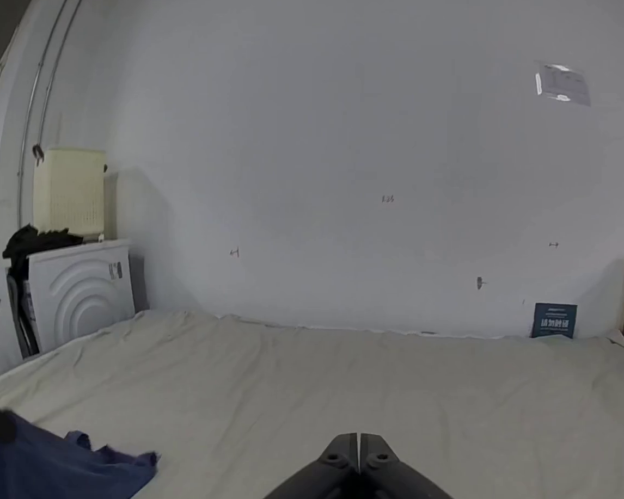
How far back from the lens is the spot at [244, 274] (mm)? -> 1304 millimetres.
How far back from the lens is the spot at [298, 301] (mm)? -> 1219 millimetres.
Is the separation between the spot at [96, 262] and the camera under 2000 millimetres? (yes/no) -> Yes.
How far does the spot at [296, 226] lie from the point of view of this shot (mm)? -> 1202 millimetres.
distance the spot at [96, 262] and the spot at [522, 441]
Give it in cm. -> 161.5 centimetres.
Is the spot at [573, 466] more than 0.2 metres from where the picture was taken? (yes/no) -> Yes.
